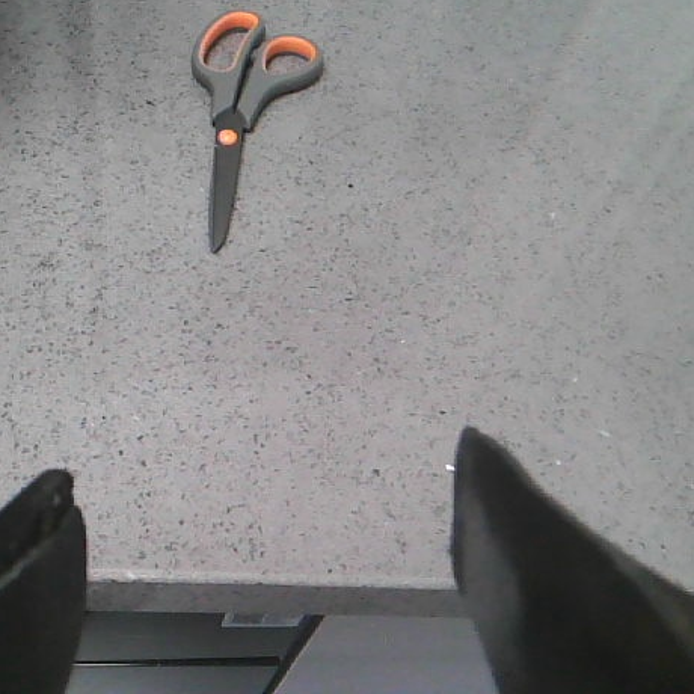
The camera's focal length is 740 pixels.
(1) left/right distance from the fingertips to the scissors at (243, 86)
Solution: Left: 1.4 cm
(2) From where this photo was taken, how far away is the scissors at (243, 86)?
A: 92.3 cm
B: 30.8 cm
C: 64.0 cm
D: 44.4 cm
Solution: D
